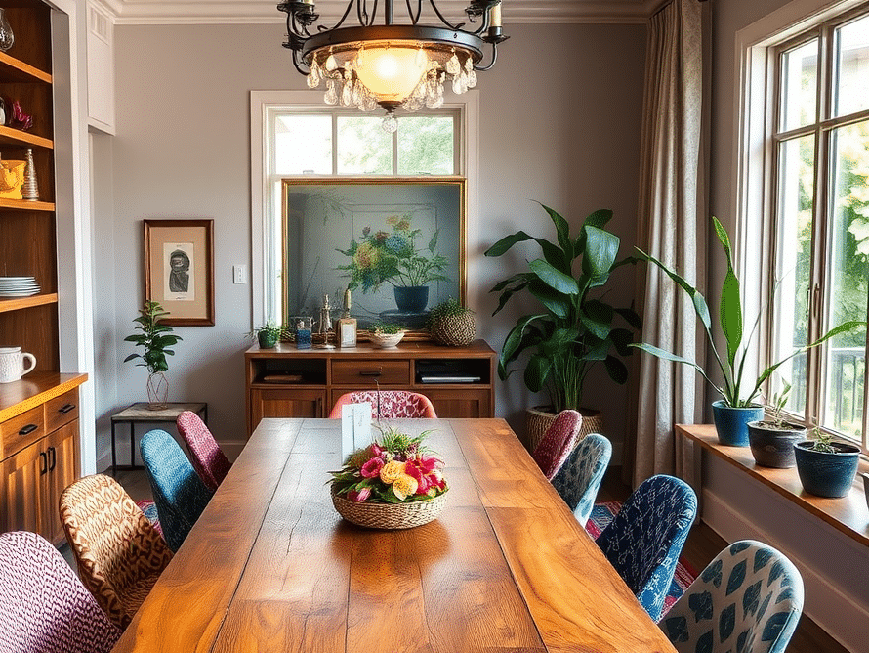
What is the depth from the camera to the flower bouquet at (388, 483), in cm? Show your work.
Edge pixels: (329, 482), (447, 482)
Physical span across the line of sight ≈ 28.9 cm
Span in the image = 447 − 329 = 118 px
Focal length ≈ 910 px
Depth = focal length × physical span / span in the image = 910 × 28.9 / 118 = 222.9 cm
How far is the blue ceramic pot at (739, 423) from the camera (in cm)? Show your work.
Edge pixels: (712, 414), (763, 414)
Physical span across the line of sight ≈ 20.5 cm
Span in the image = 763 − 712 = 51 px
Depth = focal length × physical span / span in the image = 910 × 20.5 / 51 = 365.8 cm
